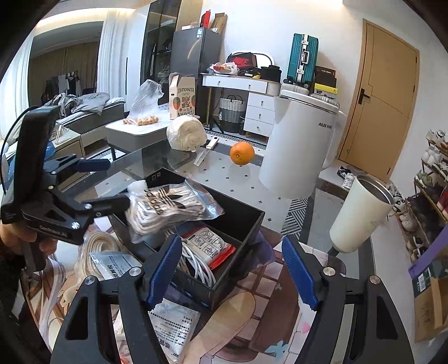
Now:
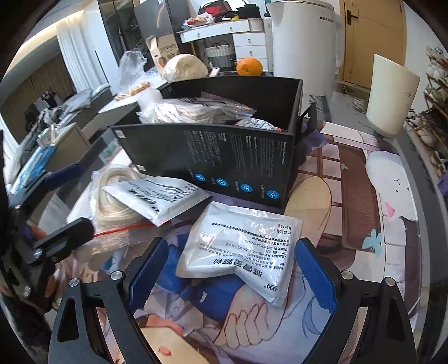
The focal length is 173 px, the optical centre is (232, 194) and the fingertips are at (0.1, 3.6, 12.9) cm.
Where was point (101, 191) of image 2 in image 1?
[88, 256]
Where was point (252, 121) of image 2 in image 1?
[208, 234]
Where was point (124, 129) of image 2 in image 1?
[112, 218]
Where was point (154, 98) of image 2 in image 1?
[137, 189]
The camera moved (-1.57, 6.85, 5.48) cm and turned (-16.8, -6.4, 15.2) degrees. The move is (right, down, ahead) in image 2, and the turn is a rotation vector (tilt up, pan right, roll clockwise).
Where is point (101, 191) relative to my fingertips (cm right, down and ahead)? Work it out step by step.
Match in image 1: (88, 256)
Lens distortion: too large to triangulate
Depth ≈ 12.1 cm
Right of the camera ≈ -11.6 cm
Down from the camera ≈ -0.2 cm
Offset = (right, down, depth) − fingertips = (-11.6, -0.2, 12.1) − (0.1, 3.6, 12.9) = (-11.7, -3.8, -0.8) cm
Would the fingertips close on that exact spot? no
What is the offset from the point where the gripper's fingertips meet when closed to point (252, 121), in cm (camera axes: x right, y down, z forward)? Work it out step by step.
Match in image 1: (208, 234)
Lens distortion: too large to triangulate
Depth ≈ 17.5 cm
Right of the camera ≈ 2.2 cm
Down from the camera ≈ -7.9 cm
Offset = (right, down, depth) − fingertips = (2.2, -7.9, 17.5) − (0.1, 3.6, 12.9) = (2.1, -11.5, 4.6) cm
Would the fingertips close on that exact spot? no
